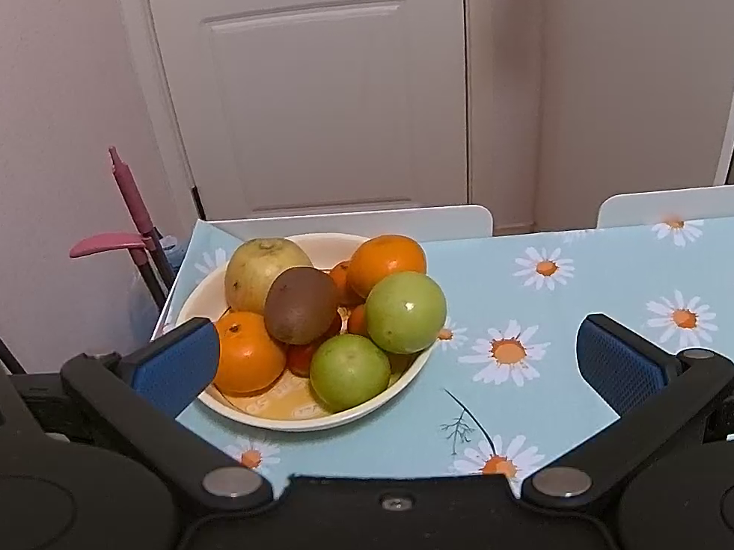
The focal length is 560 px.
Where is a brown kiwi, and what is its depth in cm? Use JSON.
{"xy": [302, 299], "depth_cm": 37.0}
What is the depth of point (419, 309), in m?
0.355
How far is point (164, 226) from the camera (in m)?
1.434
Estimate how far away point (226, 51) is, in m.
1.293
